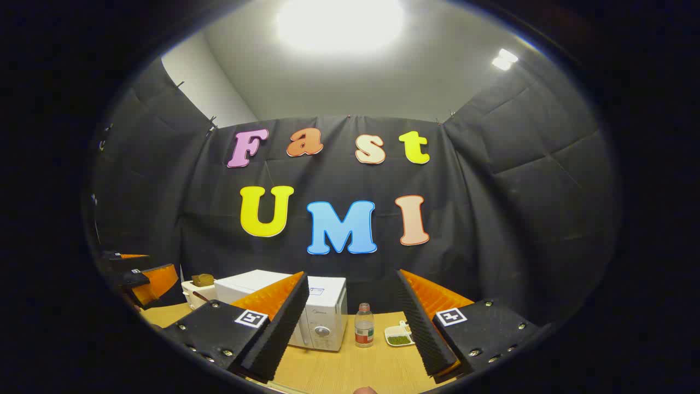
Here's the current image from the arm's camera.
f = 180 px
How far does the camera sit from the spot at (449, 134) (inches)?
Depth: 37.8 in.
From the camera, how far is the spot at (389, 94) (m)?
Close to 1.896 m.
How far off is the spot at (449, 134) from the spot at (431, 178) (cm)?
That's roughly 38.6 cm.
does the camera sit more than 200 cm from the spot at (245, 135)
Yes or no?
no
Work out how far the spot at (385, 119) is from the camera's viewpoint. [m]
The camera is 1.167 m from the spot at (385, 119).
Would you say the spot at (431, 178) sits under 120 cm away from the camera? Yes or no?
yes
